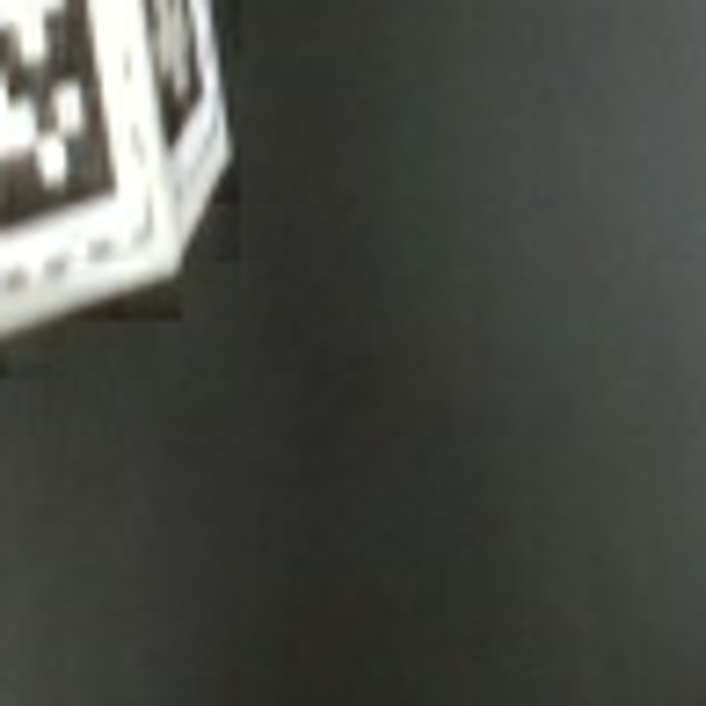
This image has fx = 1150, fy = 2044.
Between the spot at pixel <120, 127> and the spot at pixel <513, 462>, the one lying at greater depth is the spot at pixel <513, 462>.
From the viewpoint of this photo, the spot at pixel <294, 593> is 16 centimeters away.
The camera sees the spot at pixel <622, 83> at a depth of 14 centimeters.
The straight-line distance between the spot at pixel <447, 571> and the spot at pixel <120, 127> is 6 centimeters.
distance from the spot at pixel <294, 593> to the spot at pixel <476, 265> is roughly 4 centimeters
In camera coordinates, the spot at pixel <425, 629> has a depth of 16 centimeters.
